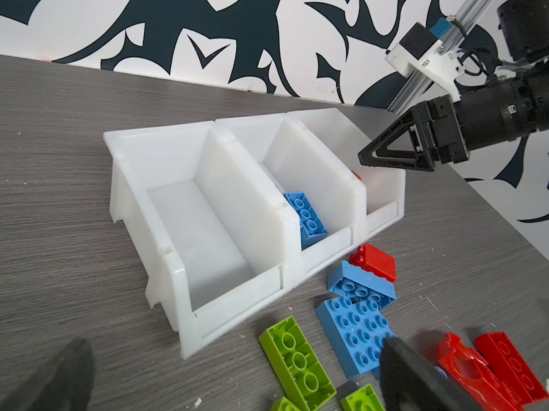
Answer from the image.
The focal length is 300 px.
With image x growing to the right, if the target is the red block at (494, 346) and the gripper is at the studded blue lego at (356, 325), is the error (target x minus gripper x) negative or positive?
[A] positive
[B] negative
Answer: A
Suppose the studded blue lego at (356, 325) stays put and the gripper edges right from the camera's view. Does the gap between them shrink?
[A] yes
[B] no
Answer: A
